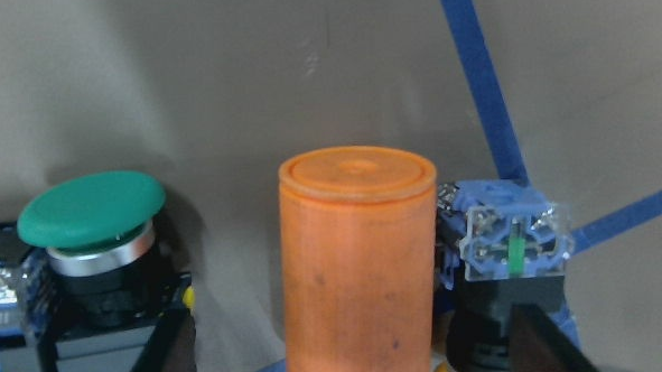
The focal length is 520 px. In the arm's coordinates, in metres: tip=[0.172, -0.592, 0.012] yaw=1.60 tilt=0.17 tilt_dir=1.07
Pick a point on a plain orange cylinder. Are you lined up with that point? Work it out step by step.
Plain orange cylinder: at (356, 203)
Going straight down, the gripper lands at: (347, 318)
Offset right in the picture ~ -0.001 m
Offset up in the picture ~ 0.043 m
Picture right, in the arm's axes = (cos(yaw), sin(yaw)) = (cos(1.60), sin(1.60)) = (-0.029, 1.000)
Picture up, in the arm's axes = (-sin(yaw), cos(yaw)) = (-1.000, -0.029)
Move = offset right * picture right + offset up * picture up = -0.001 * (-0.029, 1.000) + 0.043 * (-1.000, -0.029) = (-0.043, -0.002) m
Goal = tip + move = (0.172, -0.592) + (-0.043, -0.002) = (0.129, -0.594) m
Length of the move = sqrt((-0.043)**2 + (-0.002)**2) = 0.043 m
Lined up (within 0.02 m)? 0.043 >= 0.02, so no
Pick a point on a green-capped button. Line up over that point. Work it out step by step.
Green-capped button: at (91, 208)
Going straight down, the gripper lands at: (347, 318)
Offset right in the picture ~ -0.073 m
Offset up in the picture ~ 0.039 m
Picture right, in the arm's axes = (cos(yaw), sin(yaw)) = (cos(1.60), sin(1.60)) = (-0.029, 1.000)
Picture up, in the arm's axes = (-sin(yaw), cos(yaw)) = (-1.000, -0.029)
Move = offset right * picture right + offset up * picture up = -0.073 * (-0.029, 1.000) + 0.039 * (-1.000, -0.029) = (-0.037, -0.074) m
Goal = tip + move = (0.172, -0.592) + (-0.037, -0.074) = (0.135, -0.666) m
Length of the move = sqrt((-0.037)**2 + (-0.074)**2) = 0.083 m
Lined up before the move (within 0.02 m)? 0.083 >= 0.02, so no
